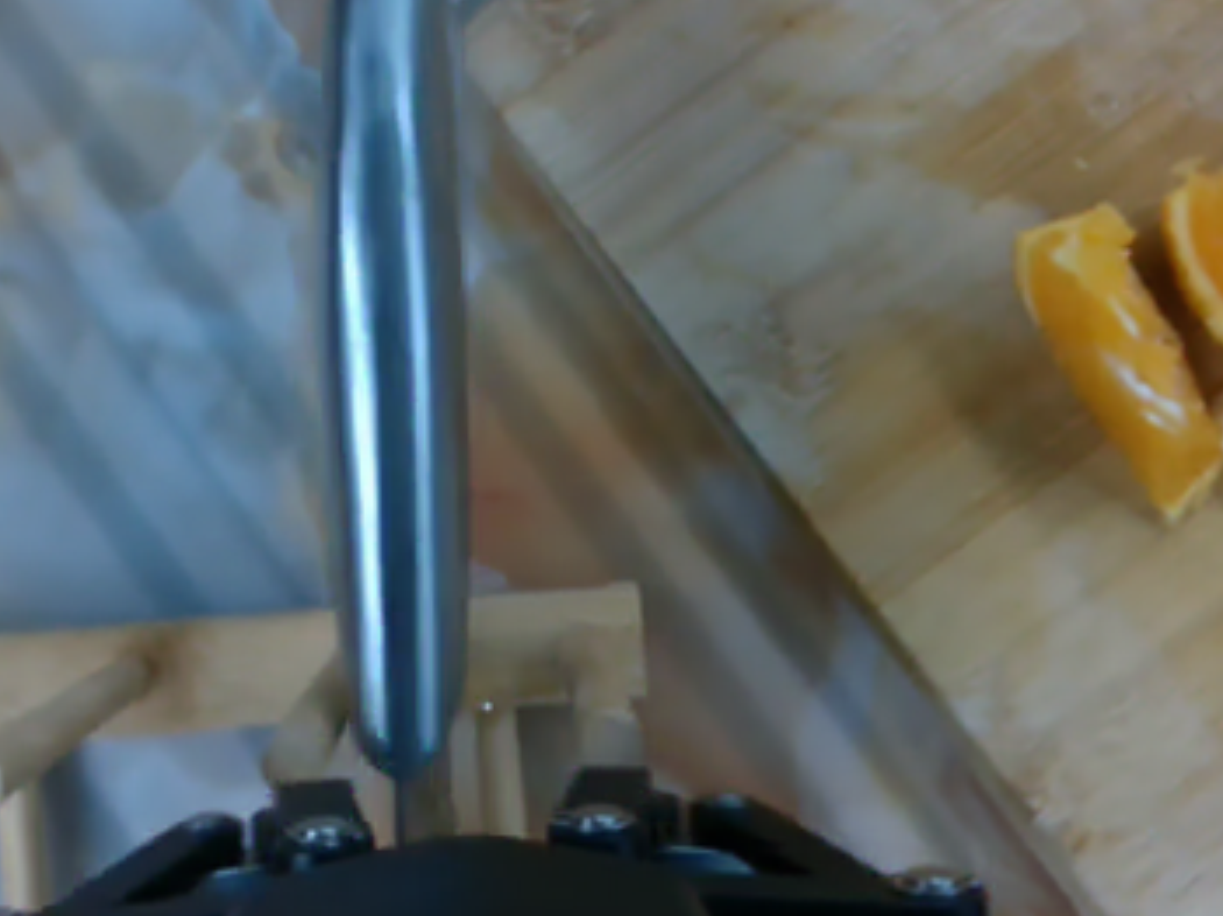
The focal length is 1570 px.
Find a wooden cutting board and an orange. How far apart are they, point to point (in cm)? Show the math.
Wooden cutting board: pixel (962, 5), depth: about 30.3 cm
Orange: pixel (1116, 347), depth: about 28.1 cm
Difference in the image plane: about 6.9 cm
Depth difference = 30.3 - 28.1 = 2.2 cm
Total distance = sqrt(difference in the image plane^2 + depth difference^2) = sqrt(6.9^2 + 2.2^2) = 7.2 cm
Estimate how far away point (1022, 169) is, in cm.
30.2
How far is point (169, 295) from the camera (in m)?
0.319
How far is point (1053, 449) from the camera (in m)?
0.301
